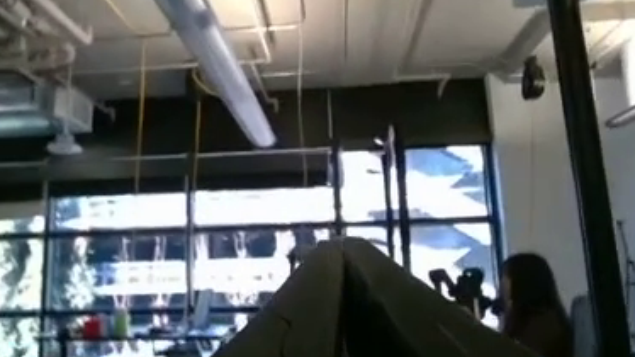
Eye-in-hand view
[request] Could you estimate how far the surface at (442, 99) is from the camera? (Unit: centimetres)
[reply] 507.3 centimetres
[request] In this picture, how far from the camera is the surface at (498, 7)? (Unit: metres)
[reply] 4.025 metres
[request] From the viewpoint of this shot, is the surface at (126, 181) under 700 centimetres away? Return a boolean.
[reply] True
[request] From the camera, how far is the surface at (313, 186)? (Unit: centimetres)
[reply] 495.1 centimetres
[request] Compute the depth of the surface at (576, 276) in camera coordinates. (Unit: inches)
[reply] 173.5 inches
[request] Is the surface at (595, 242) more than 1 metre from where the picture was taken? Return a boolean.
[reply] False
